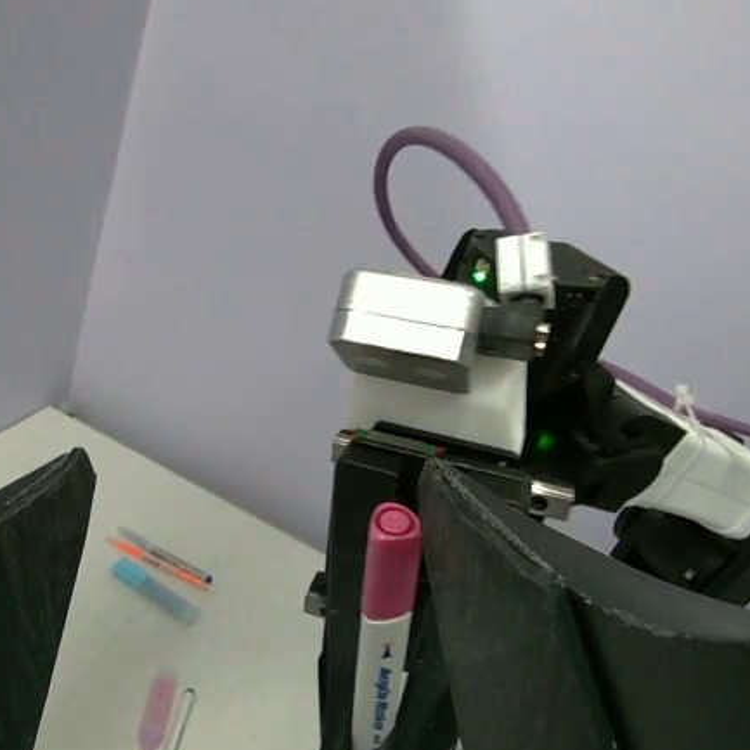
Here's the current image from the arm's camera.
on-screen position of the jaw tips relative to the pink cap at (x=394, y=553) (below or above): Above
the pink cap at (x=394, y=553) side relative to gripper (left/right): Right
